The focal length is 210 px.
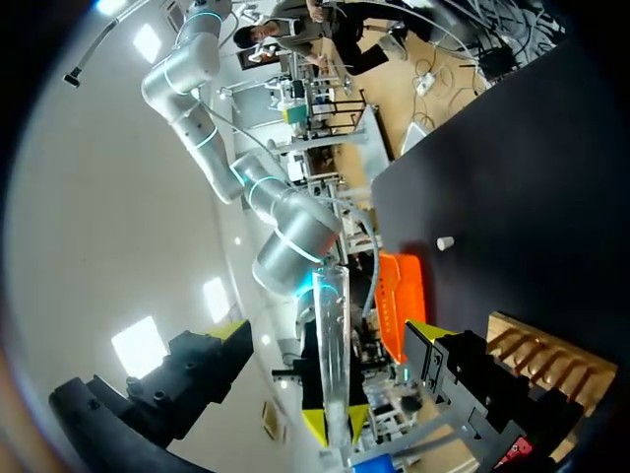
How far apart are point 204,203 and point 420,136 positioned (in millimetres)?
3401

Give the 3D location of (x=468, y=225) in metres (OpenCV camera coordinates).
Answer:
(0.227, -0.034, 0.277)

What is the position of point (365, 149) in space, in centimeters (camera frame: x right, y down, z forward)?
(49.2, -119.2, 233.3)

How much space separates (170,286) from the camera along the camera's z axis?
186.3 cm

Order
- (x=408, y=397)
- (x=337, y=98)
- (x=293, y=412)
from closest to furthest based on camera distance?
(x=408, y=397) < (x=337, y=98) < (x=293, y=412)

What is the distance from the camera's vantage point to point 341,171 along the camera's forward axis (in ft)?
14.895

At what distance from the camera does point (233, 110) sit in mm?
4865

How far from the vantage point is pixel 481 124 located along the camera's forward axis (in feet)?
0.597

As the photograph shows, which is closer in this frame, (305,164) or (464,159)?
(464,159)

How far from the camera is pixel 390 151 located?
1.950 meters

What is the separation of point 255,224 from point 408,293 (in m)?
5.275

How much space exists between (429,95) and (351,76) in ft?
5.832

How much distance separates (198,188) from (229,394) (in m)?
3.290

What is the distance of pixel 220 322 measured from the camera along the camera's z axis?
2824 millimetres

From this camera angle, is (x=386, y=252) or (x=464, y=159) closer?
(x=464, y=159)

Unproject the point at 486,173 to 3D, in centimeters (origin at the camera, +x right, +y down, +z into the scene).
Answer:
(21.8, -9.8, 20.8)

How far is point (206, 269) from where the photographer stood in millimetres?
2842

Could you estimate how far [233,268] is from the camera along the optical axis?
378.8 cm

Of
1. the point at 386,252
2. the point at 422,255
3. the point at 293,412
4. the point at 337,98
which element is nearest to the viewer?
the point at 422,255

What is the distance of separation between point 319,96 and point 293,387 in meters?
7.699

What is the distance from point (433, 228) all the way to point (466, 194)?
12.5 centimetres

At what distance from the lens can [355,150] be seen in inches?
123.19

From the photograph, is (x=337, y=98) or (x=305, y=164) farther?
(x=305, y=164)
